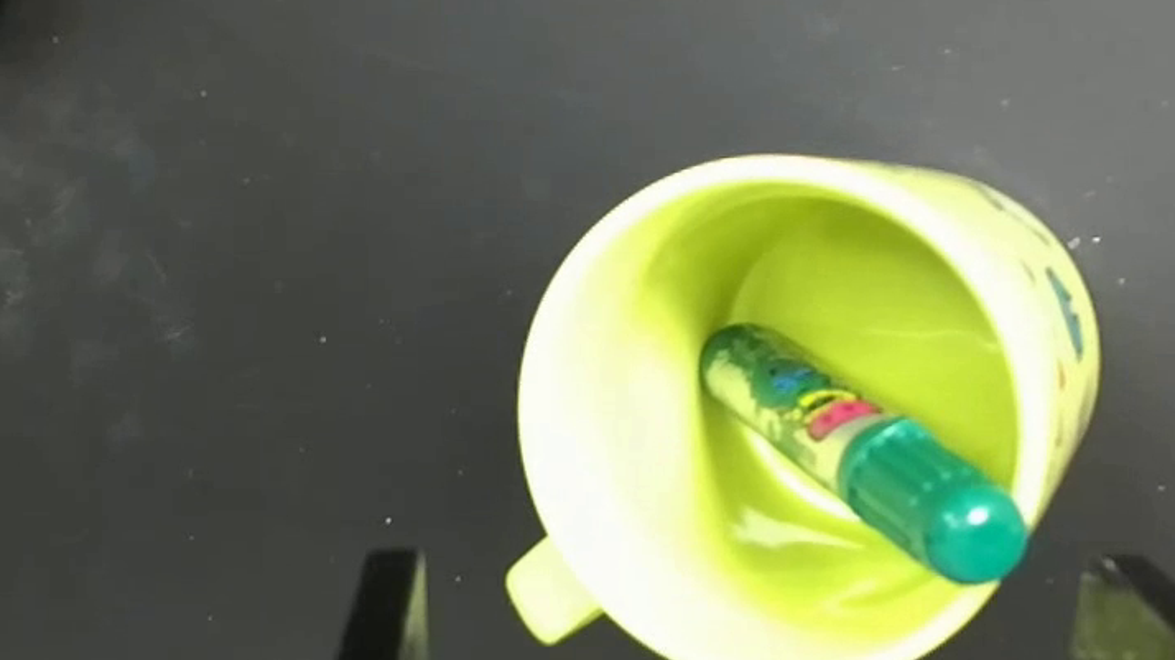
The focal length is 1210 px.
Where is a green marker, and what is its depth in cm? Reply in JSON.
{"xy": [853, 451], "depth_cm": 19.2}
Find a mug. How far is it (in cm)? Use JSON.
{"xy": [606, 417], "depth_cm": 23.0}
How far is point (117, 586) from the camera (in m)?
0.43
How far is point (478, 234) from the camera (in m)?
0.33
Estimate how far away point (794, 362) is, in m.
0.23
